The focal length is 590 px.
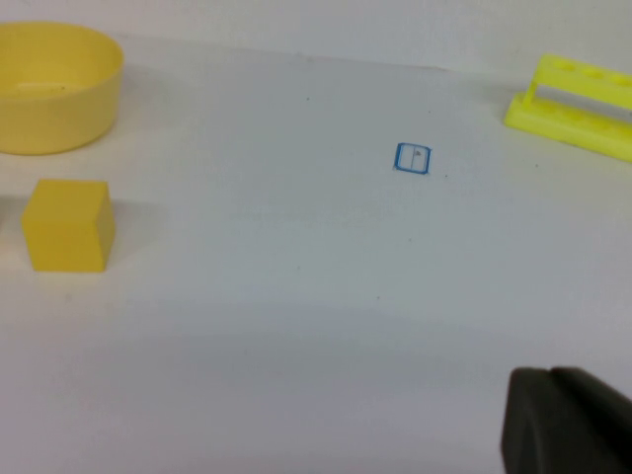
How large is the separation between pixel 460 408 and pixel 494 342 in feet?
0.164

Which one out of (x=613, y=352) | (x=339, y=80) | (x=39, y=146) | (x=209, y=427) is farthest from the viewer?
(x=339, y=80)

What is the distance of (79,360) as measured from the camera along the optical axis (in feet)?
0.944

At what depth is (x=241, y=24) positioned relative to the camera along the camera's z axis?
1.814 ft

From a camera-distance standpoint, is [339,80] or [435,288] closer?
[435,288]

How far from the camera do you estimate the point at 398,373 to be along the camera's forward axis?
30.2 cm

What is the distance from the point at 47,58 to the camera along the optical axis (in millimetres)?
459

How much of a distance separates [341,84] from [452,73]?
116mm

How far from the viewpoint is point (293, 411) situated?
11.03 inches

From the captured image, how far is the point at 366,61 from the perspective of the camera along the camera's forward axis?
570 mm

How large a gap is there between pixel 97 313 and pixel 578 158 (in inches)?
14.80

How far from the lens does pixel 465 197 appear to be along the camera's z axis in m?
0.419

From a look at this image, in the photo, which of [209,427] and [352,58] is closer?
[209,427]

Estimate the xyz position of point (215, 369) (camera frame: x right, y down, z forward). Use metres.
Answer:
(-0.045, 0.062, 0.293)

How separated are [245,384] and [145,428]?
0.162 feet

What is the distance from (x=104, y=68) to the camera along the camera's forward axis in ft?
1.468

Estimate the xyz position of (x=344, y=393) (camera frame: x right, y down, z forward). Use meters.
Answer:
(0.018, 0.073, 0.291)

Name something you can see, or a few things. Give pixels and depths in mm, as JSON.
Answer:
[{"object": "yellow rack", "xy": [575, 112], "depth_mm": 494}]
